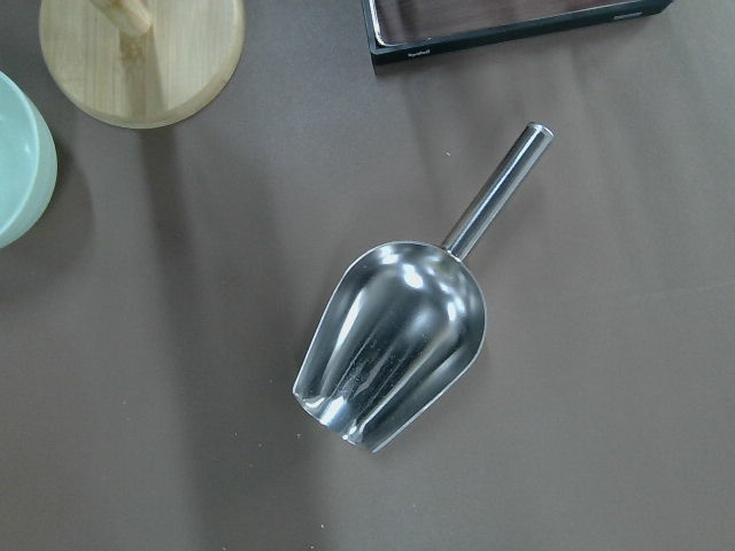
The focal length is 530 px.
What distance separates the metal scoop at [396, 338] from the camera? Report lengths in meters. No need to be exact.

The distance between the lens and the metal scoop at [396, 338] is 0.35 m.

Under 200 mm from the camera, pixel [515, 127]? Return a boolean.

false

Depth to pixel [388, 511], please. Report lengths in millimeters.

The z-distance from the camera to pixel [388, 511] is 369 mm.

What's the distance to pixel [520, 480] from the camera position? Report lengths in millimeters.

From the viewpoint of this photo, pixel [520, 480] is 367 mm away.

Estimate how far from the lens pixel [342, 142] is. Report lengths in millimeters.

Pixel [342, 142] lies at roughly 384 mm from the camera.

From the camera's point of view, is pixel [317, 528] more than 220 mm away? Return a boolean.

true

